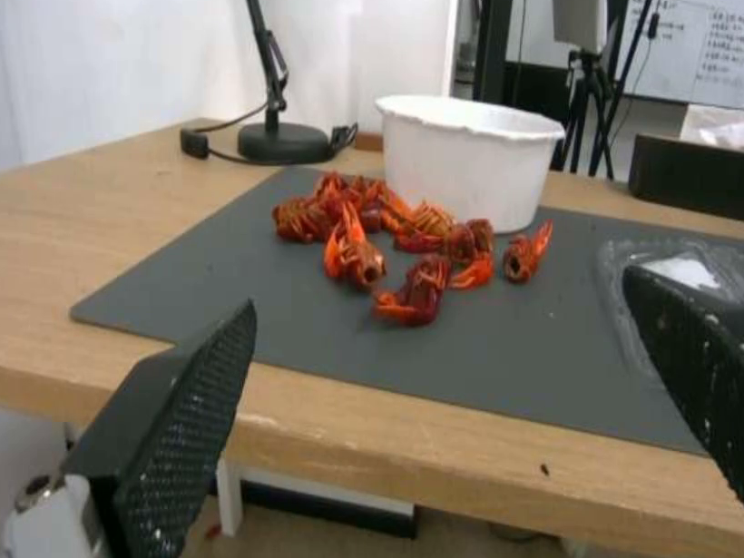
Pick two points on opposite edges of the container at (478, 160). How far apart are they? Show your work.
True size ≈ 18.7 cm
Endpoints: (383, 131), (545, 181)
Apparent size = √((545 − 383)² + (181 − 131)²) = 170 px
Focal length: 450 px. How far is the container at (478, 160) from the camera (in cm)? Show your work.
Depth = focal length × true size ÷ apparent size = 450 × 18.7 ÷ 170 = 49.5 cm
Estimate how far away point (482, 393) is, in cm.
27.3
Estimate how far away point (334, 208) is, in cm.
44.9
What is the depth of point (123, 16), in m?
0.83
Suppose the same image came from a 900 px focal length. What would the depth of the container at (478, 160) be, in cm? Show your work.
Depth = focal length × true size ÷ apparent size = 900 × 18.7 ÷ 170 = 99.0 cm
